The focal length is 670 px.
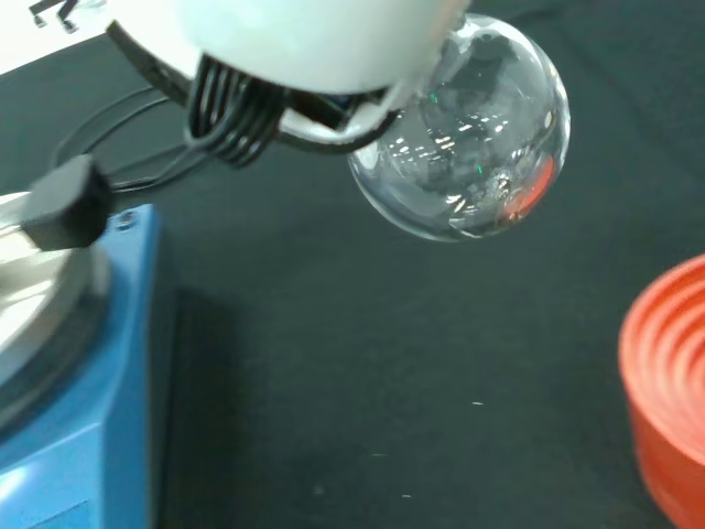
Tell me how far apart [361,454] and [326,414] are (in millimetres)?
28

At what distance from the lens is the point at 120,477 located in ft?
0.839

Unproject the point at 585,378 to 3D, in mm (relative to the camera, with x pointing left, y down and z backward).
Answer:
(-96, 47, -284)

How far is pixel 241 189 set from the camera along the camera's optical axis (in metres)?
0.467

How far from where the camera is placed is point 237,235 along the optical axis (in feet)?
1.412

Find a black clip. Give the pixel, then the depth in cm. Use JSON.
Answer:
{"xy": [67, 204], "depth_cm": 25.7}

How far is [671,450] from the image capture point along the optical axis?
0.200 metres

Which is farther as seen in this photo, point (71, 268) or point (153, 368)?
point (153, 368)

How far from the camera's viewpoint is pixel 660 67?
16.45 inches

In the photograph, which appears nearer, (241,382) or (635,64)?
(241,382)

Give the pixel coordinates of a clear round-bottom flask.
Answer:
[467, 138]

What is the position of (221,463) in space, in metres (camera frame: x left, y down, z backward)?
(0.061, 0.090, -0.307)

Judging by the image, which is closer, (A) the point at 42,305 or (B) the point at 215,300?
(A) the point at 42,305

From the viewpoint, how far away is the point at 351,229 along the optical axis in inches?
15.70

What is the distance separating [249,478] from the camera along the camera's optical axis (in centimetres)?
29.7

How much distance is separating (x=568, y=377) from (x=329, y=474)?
10.9 centimetres

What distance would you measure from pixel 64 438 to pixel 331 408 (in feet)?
0.370

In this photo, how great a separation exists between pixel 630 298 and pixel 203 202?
11.36 inches

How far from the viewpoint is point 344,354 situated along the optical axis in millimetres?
332
